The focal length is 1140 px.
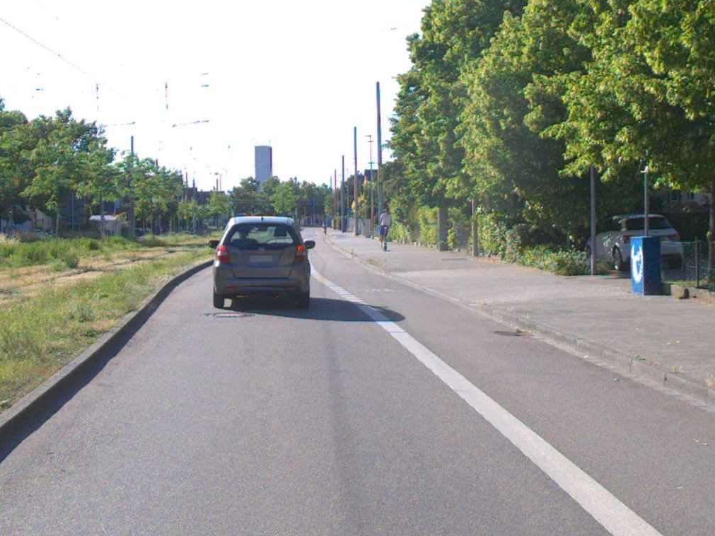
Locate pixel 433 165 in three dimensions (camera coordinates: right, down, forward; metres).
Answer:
(2.60, -3.37, 39.14)

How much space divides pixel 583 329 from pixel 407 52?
109ft

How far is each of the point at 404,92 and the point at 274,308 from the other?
26.5 m

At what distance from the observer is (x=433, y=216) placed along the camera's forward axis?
184 ft

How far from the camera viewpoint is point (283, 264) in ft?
60.7

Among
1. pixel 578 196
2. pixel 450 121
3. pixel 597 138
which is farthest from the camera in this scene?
pixel 450 121

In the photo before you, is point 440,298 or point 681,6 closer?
point 681,6

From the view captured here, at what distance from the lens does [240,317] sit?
1750 cm

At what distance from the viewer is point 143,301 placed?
18.6m

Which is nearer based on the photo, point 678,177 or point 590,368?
point 590,368

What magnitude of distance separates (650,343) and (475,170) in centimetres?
1915

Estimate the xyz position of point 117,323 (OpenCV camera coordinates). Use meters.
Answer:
(-3.03, 0.67, 14.36)

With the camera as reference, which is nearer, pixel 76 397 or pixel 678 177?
pixel 76 397

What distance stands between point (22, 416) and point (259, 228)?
10685mm

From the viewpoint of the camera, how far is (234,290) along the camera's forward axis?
60.6 ft

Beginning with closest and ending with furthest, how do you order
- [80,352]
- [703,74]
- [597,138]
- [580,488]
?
[580,488]
[80,352]
[703,74]
[597,138]

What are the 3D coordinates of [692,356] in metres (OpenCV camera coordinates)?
(3.44, 0.86, 11.97)

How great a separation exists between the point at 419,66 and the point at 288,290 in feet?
90.4

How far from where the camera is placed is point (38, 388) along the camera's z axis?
9.14m

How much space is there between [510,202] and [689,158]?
15.8 metres

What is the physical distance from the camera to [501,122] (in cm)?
2969

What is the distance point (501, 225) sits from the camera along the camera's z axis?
124 ft

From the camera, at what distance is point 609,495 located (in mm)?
6489
